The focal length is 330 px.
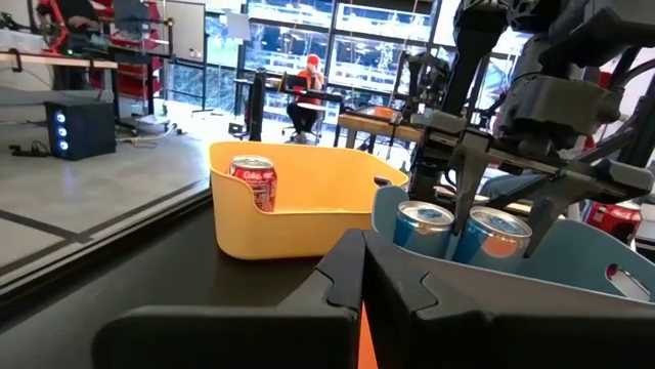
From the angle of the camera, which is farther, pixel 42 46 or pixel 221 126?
pixel 221 126

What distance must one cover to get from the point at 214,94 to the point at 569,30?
496.5 cm

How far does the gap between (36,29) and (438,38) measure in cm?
423.2

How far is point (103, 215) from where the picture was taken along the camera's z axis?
2079 millimetres

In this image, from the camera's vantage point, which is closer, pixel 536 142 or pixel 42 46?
pixel 536 142

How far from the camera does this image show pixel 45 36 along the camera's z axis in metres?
3.021

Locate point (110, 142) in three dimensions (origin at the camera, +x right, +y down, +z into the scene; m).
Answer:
(-2.113, -0.427, 3.141)

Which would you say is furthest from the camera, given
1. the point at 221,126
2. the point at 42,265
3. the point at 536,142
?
the point at 221,126

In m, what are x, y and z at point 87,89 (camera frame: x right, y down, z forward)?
(-2.556, -1.028, 3.441)

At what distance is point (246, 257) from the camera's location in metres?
0.426

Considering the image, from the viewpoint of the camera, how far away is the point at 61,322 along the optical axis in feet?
0.971

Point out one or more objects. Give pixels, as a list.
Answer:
- seated person [312, 75]

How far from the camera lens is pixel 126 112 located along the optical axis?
4132 millimetres

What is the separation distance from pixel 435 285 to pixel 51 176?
3.267 m

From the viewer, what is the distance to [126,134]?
3632mm

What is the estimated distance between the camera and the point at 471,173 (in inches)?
11.97

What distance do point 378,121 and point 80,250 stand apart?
1808mm

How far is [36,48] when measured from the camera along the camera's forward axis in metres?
2.823
